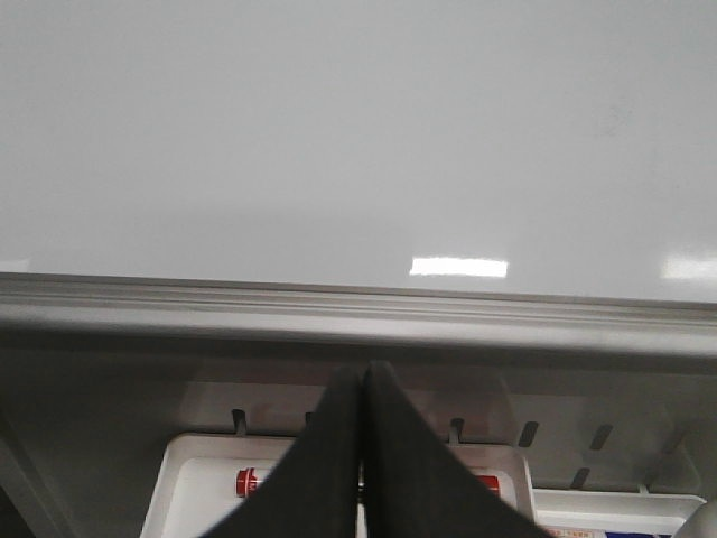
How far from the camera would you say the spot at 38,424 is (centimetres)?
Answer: 30.7 cm
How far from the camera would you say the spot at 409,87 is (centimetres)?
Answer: 19.6 cm
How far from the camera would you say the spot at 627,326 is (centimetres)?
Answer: 19.4 cm
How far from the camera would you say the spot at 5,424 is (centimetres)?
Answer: 30.8 cm
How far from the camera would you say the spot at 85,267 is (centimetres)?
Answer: 19.7 cm
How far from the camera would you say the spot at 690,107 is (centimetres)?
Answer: 19.5 cm
